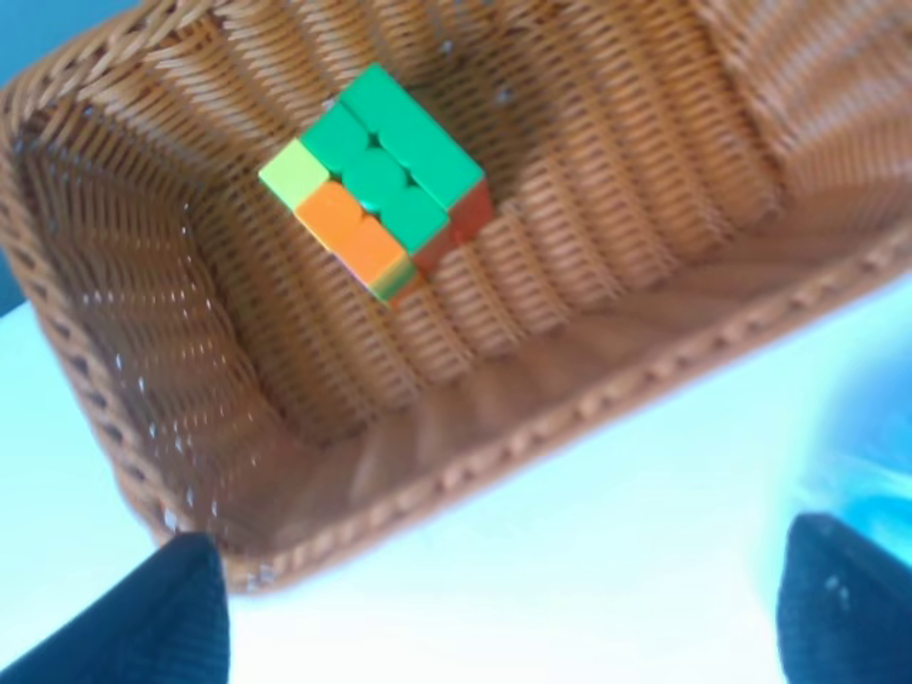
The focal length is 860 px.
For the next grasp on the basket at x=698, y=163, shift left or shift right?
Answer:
right
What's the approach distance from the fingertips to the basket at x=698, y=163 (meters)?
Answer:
0.250 meters
